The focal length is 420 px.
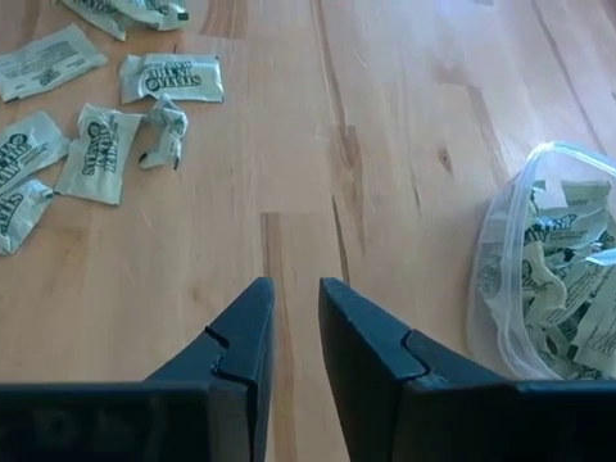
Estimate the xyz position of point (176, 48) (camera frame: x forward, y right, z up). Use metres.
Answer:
(0.256, -0.083, 0.116)

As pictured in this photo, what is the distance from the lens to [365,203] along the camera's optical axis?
0.252m

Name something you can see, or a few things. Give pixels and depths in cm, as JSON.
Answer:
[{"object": "loose packets", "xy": [99, 157], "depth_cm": 20.7}, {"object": "bin", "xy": [570, 275], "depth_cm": 20.6}]

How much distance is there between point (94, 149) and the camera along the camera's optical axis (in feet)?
0.682

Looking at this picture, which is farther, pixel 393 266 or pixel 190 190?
pixel 393 266

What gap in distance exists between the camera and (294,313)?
0.694ft

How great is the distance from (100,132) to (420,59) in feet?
0.767

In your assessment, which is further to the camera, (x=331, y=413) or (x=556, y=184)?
(x=556, y=184)

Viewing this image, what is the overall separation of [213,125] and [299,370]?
145 mm

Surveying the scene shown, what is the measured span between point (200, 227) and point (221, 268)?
0.025m

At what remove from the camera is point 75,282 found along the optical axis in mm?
184

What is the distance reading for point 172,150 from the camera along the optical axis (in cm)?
21.2

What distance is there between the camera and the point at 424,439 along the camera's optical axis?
2.27 inches

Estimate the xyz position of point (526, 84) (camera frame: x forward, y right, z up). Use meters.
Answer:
(0.345, 0.171, 0.116)

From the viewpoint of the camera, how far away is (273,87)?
26.7cm

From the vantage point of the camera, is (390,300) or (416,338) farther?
(390,300)

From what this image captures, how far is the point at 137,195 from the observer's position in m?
0.210

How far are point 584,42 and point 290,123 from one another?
0.305 meters
